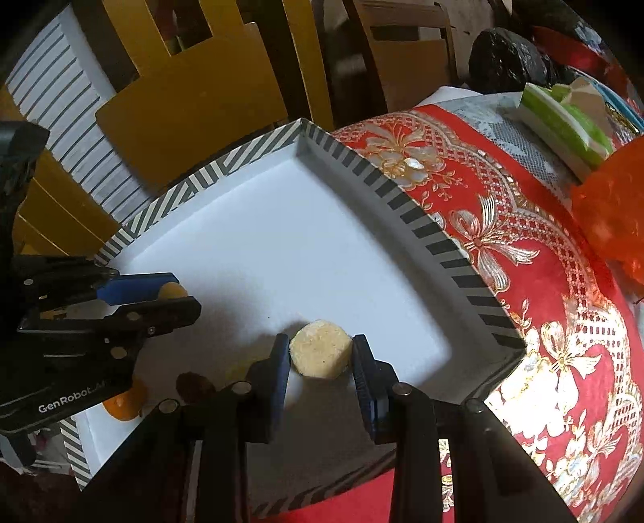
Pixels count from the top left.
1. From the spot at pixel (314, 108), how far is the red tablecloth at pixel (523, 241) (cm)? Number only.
65.9
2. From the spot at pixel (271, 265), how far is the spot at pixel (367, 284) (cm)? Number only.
6.3
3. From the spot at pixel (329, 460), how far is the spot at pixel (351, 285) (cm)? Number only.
10.2
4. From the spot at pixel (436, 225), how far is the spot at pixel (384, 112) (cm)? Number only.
61.1
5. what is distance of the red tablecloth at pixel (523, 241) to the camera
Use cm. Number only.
13.8
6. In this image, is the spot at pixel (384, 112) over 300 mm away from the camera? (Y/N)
Y
